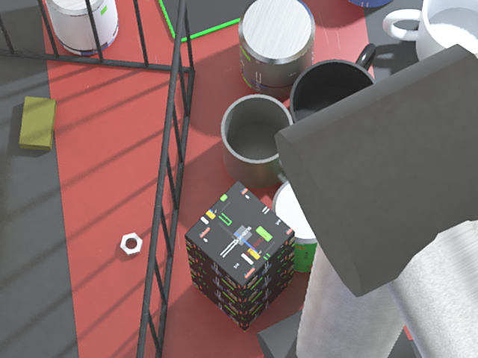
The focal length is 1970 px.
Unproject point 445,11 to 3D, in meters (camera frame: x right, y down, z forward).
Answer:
(0.211, -0.171, 2.014)

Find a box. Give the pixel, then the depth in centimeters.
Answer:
(240, 255), 175.0 centimeters

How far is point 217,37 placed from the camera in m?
2.013

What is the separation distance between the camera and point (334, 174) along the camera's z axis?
1068mm

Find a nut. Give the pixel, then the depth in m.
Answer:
[134, 250], 1.942 m

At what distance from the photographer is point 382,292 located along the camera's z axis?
4.174 ft

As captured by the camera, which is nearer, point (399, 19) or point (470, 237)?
point (470, 237)

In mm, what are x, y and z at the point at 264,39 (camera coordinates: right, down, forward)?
(24, -135, 1895)

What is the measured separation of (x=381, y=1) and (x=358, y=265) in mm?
957

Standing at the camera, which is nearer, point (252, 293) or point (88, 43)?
point (252, 293)

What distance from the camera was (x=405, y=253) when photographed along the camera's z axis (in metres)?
1.084

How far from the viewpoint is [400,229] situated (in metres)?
1.074

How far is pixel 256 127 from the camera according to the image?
198.2 cm

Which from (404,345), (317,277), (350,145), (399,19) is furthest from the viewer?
(399,19)

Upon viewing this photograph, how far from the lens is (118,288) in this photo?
6.371ft

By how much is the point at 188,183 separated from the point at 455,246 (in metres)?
0.901

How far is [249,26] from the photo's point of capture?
1899 mm

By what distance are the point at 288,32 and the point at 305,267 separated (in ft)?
0.752

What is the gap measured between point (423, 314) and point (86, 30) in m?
0.900
